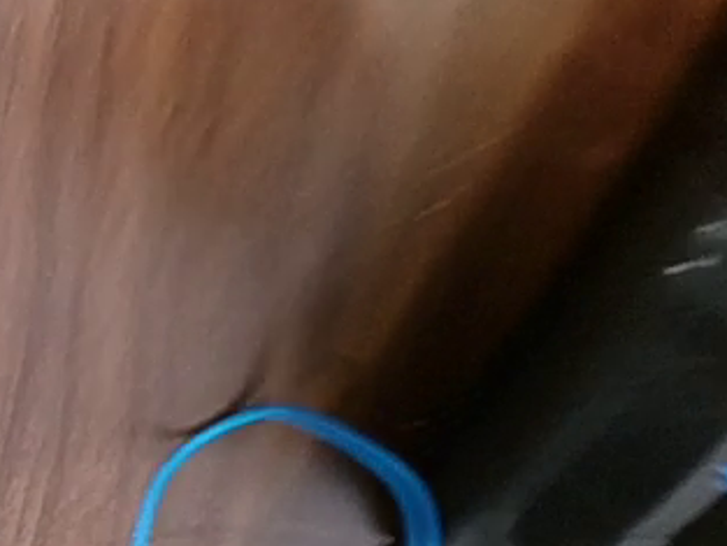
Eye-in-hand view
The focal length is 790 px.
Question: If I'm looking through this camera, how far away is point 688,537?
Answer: Roughly 20.3 cm from the viewpoint.

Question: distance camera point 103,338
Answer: Roughly 10.9 cm from the viewpoint.

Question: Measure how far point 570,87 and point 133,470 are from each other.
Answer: The distance is about 9.3 cm.

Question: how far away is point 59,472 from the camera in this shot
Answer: Maybe 12.5 cm.

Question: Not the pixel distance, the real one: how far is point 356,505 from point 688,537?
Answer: Around 11.1 cm, point to point.

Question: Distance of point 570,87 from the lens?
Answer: Maybe 10.2 cm.

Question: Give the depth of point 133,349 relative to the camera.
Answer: Maybe 11.2 cm.

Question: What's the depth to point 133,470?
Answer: That's 12.9 cm.

